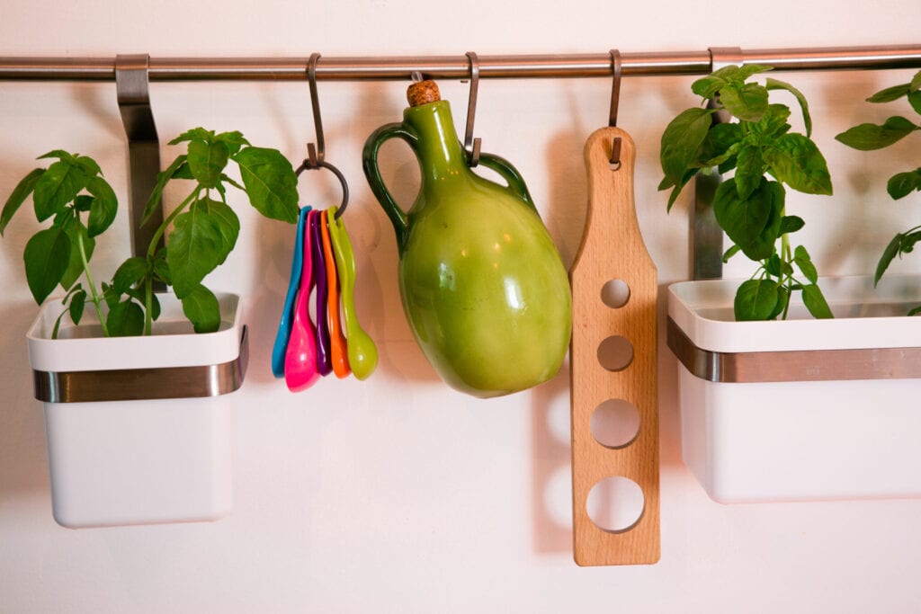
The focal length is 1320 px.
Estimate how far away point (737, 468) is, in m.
0.867
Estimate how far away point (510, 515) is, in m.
0.984
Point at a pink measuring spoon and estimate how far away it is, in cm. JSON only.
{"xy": [303, 329], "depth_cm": 88.9}
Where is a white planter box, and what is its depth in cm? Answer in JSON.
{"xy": [140, 418], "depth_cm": 84.6}
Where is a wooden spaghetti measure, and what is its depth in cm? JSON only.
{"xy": [613, 381], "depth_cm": 94.0}
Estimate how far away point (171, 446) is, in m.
0.851
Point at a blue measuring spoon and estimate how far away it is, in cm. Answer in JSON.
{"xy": [289, 299], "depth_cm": 88.8}
